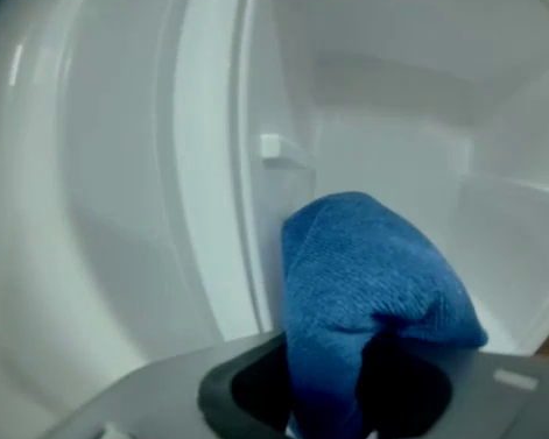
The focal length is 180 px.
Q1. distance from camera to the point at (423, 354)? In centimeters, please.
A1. approximately 3.9 cm

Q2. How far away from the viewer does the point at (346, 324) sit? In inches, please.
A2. approximately 2.4 in

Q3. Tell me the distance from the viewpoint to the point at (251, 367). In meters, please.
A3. approximately 0.056 m

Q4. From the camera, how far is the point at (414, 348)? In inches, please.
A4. approximately 1.7 in

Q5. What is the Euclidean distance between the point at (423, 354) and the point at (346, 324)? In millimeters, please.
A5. approximately 34 mm

